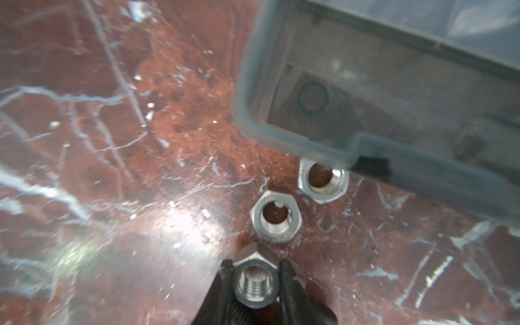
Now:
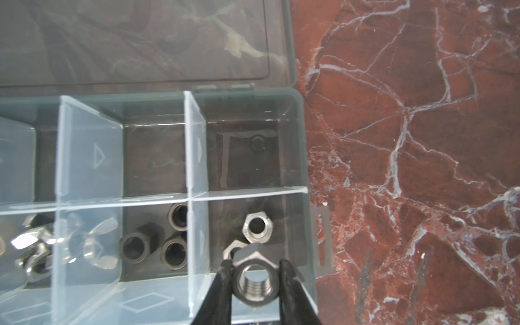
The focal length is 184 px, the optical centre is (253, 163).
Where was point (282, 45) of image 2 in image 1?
out of view
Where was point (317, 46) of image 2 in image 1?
out of view
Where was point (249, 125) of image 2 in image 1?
out of view
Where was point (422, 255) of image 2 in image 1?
out of view
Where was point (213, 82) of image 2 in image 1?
out of view
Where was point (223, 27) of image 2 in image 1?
out of view
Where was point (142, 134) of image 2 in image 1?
out of view
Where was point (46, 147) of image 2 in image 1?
out of view
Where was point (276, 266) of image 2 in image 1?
on the gripper
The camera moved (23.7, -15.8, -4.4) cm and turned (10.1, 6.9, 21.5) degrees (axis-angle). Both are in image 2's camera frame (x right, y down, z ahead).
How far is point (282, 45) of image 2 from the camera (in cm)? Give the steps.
Same point in image 1: out of view, so can't triangulate
Estimated depth ≈ 18.0 cm
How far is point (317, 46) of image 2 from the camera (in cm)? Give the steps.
Same point in image 1: out of view, so can't triangulate
Estimated depth ≈ 18.2 cm
